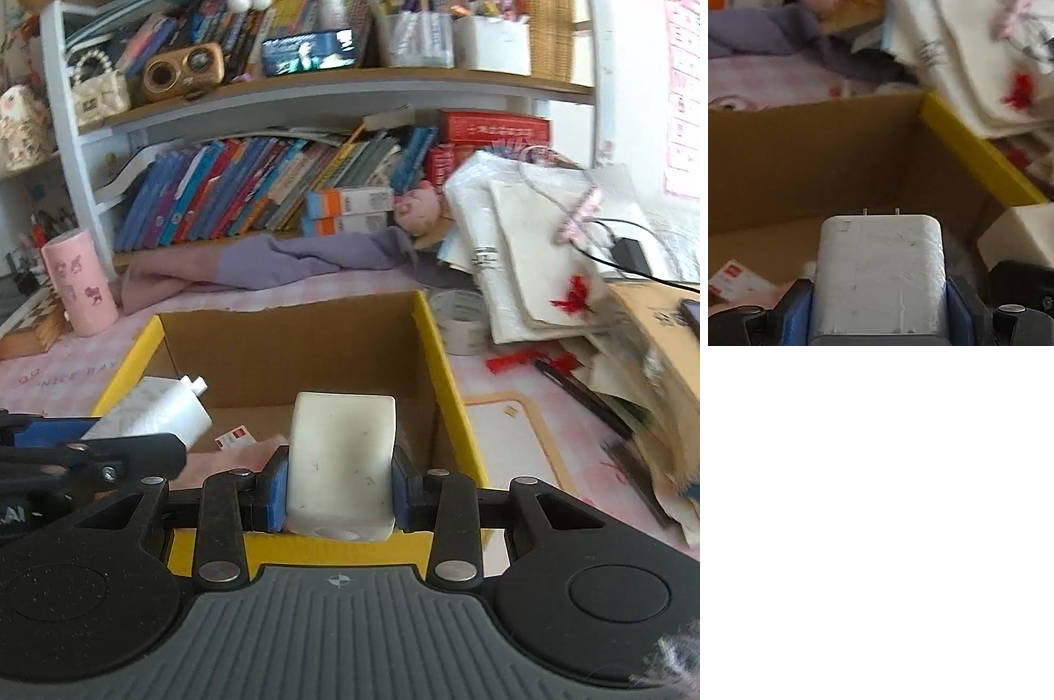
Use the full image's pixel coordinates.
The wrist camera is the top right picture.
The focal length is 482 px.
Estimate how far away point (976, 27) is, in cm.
56.7
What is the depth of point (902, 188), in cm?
40.6
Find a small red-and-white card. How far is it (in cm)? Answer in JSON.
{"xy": [730, 283], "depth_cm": 29.5}
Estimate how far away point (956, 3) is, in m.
0.570
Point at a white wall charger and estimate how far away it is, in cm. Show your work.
Pixel: (880, 281)
Opposite edges: (813, 295), (946, 295)
Span in pixels = 946 - 813 = 133 px
True span ~ 3.6 cm
Distance = focal length * true span / span in pixels = 482 * 3.6 / 133 = 13.0 cm
